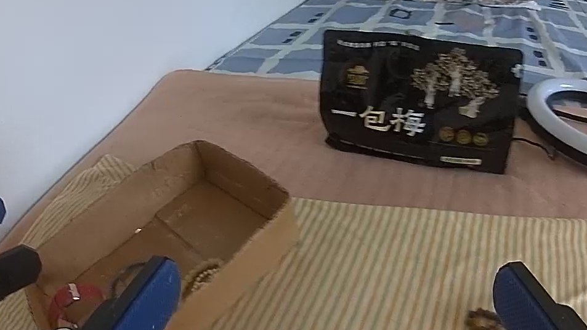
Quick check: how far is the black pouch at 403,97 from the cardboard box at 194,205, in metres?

0.270 m

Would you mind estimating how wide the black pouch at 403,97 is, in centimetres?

14.6 cm

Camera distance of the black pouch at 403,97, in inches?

16.9 in

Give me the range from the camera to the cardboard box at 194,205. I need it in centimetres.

40.9 cm

